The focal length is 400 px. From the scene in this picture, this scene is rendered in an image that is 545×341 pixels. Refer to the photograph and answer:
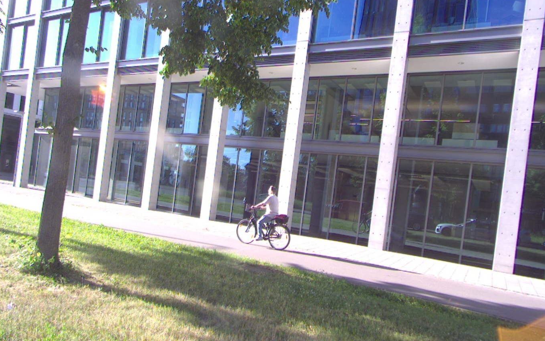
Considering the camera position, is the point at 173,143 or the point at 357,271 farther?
the point at 173,143

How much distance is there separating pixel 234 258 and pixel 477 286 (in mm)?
5731

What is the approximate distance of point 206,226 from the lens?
49.2 ft

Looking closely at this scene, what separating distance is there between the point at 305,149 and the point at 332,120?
239 centimetres

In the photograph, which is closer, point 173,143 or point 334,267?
point 334,267

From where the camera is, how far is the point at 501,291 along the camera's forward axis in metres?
9.05

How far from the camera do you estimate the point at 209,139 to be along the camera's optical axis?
1995 centimetres

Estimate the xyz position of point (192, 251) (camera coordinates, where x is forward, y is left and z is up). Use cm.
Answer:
(928, 192, -187)

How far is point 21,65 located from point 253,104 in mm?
26885

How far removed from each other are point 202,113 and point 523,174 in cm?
1419

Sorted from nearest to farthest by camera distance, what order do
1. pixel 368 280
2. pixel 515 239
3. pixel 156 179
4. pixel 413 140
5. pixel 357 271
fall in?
pixel 368 280
pixel 357 271
pixel 515 239
pixel 413 140
pixel 156 179

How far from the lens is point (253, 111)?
711 cm

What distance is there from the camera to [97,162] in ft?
68.8

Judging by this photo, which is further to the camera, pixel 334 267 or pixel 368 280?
pixel 334 267

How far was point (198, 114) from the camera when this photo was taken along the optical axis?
2166 centimetres

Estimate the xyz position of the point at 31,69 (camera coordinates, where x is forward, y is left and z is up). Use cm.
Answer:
(2512, 1553, 626)

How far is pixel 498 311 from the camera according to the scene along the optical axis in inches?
280

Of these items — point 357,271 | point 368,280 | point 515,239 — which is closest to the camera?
point 368,280

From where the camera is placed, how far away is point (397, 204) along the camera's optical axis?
665 inches

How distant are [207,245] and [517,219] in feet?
29.6

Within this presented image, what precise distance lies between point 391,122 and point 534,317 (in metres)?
7.96

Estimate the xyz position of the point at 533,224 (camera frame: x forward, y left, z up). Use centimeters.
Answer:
(1327, -854, -171)

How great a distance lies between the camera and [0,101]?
27.0 metres
